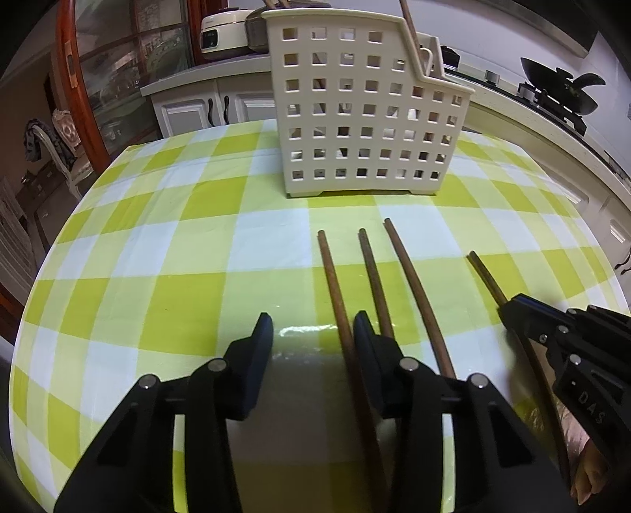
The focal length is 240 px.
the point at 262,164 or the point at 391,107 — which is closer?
the point at 391,107

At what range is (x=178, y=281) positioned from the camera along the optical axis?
15.0 centimetres

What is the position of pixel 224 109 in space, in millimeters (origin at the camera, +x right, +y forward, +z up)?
(-269, 588, 447)

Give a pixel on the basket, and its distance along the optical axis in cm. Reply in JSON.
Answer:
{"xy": [363, 115], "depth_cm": 14.3}

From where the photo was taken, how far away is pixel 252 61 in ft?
1.41

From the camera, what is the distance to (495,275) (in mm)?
149

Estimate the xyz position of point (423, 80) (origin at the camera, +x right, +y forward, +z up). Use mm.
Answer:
(72, 116, 119)

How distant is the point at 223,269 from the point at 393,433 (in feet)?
0.47

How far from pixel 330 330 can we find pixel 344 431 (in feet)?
0.18

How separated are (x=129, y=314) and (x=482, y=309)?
243mm

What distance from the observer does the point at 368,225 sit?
0.18m

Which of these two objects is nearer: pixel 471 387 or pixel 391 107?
pixel 471 387

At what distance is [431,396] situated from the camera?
61mm

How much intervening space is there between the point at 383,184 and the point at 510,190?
19.6cm

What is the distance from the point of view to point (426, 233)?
174 millimetres

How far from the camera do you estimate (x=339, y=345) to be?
0.12m

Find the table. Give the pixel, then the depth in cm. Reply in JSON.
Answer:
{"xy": [158, 245], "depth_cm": 17.2}

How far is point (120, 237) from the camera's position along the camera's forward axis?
181mm

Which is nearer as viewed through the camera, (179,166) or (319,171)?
(319,171)
